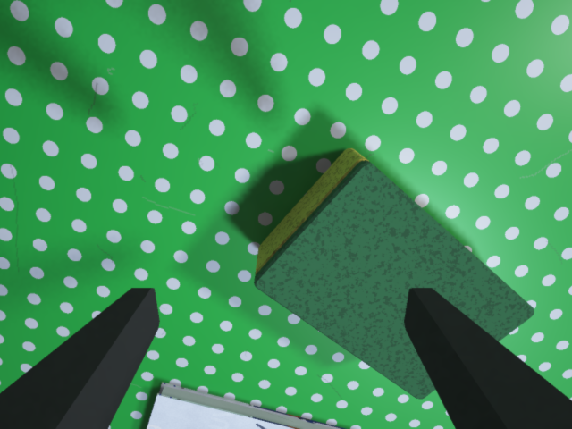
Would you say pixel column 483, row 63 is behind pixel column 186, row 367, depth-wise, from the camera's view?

no

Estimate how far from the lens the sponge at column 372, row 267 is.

13.9 cm

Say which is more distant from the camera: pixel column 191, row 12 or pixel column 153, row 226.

pixel column 153, row 226

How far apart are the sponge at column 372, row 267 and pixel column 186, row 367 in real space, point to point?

13.7 cm

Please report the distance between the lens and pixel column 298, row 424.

21.4 cm

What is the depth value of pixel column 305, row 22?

13.8 cm

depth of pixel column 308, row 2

13.5 cm

